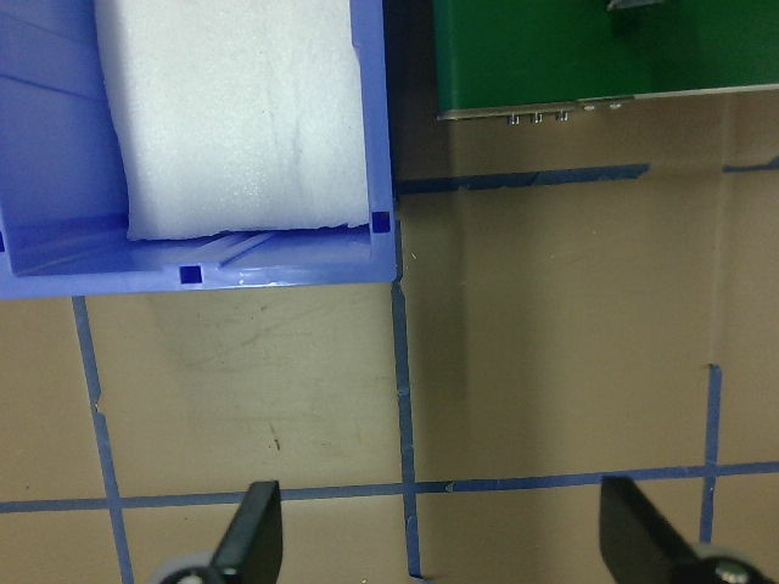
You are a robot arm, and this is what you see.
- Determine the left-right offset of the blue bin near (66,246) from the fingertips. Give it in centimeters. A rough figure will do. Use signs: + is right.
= -20
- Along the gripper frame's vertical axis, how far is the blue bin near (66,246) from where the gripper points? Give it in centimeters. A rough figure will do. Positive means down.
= -7
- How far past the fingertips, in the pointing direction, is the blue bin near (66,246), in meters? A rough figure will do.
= 0.17
